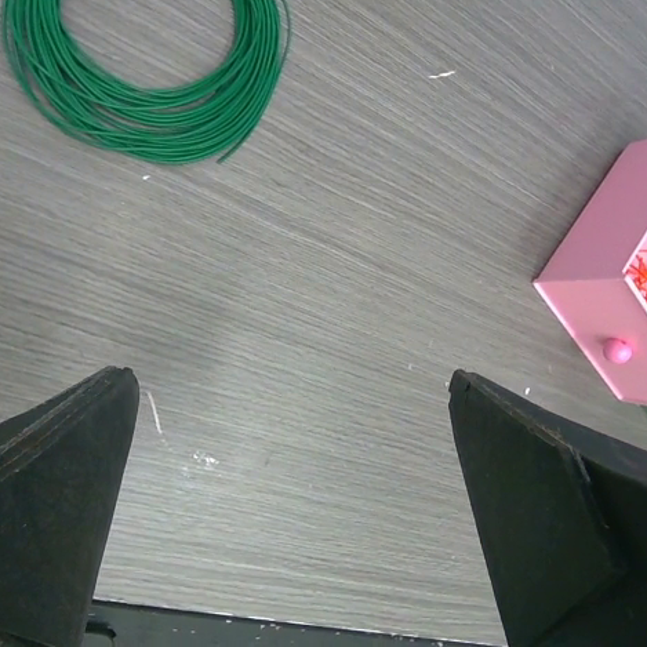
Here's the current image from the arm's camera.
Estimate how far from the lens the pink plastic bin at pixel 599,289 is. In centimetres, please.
Roughly 36.9 cm.
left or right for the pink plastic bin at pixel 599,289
Right.
